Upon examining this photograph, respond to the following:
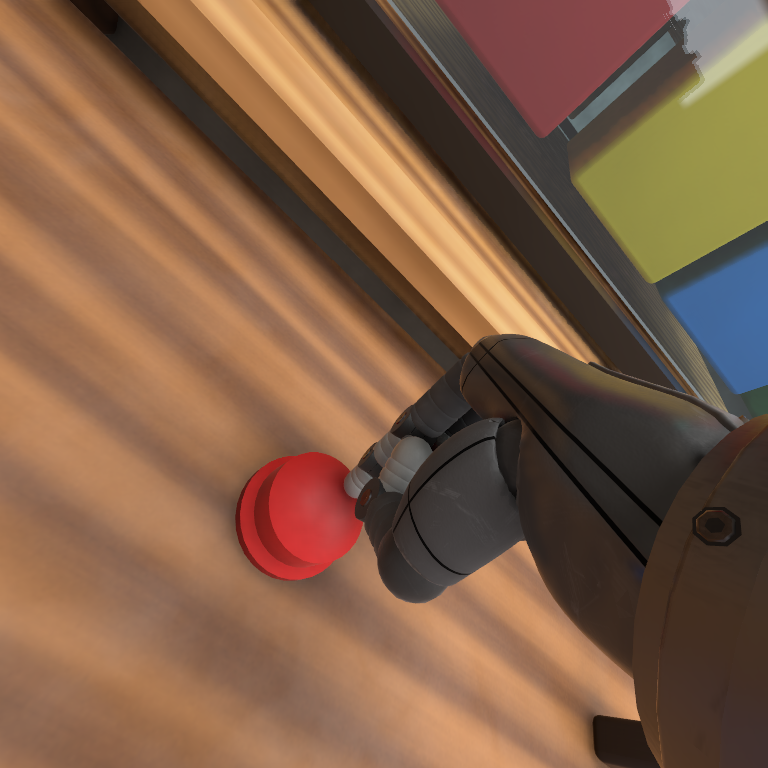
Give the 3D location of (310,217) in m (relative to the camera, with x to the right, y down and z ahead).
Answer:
(-0.072, -0.162, 0.369)

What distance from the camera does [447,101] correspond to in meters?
0.309

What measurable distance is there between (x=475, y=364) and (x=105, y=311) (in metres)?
0.152

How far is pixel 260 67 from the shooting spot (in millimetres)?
193

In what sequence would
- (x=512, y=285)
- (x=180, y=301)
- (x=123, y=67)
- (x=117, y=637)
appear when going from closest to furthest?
(x=117, y=637) < (x=180, y=301) < (x=123, y=67) < (x=512, y=285)

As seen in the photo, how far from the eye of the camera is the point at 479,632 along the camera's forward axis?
0.680ft

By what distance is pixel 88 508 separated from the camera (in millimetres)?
126

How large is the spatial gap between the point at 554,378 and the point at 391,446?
0.234 ft

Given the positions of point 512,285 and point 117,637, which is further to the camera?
point 512,285

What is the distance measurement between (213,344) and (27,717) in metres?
0.135

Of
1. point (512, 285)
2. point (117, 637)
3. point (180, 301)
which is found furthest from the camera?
point (512, 285)

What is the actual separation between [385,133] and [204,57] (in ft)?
0.483

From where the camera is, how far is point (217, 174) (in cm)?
23.4

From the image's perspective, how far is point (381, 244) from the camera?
0.737 feet

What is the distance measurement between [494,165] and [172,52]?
0.248m

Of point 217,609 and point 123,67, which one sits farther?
point 123,67

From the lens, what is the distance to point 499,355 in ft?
0.323

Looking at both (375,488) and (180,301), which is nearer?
(375,488)

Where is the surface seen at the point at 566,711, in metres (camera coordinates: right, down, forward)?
(0.107, 0.192, 0.222)

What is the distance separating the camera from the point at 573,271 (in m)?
0.355

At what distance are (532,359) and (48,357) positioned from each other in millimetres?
164

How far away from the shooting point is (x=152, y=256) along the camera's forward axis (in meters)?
0.181

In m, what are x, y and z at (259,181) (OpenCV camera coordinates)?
(-0.119, -0.194, 0.363)
